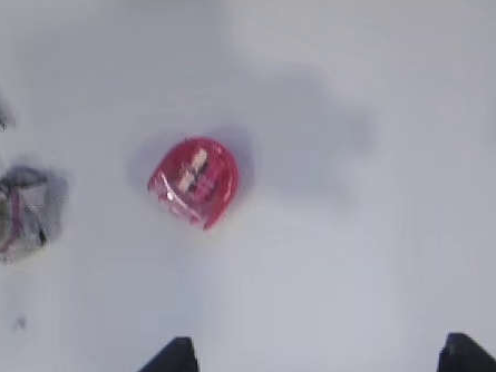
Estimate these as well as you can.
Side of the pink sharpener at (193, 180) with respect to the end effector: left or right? It's left for the pink sharpener at (193, 180).
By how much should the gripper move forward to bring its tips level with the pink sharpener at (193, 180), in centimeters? Looks like 15.2 centimeters.
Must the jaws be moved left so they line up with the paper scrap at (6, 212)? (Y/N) Y
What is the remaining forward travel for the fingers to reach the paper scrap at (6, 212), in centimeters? Close to 13.8 centimeters.
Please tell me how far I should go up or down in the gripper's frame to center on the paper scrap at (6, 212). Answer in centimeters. It's 2.1 centimeters down.
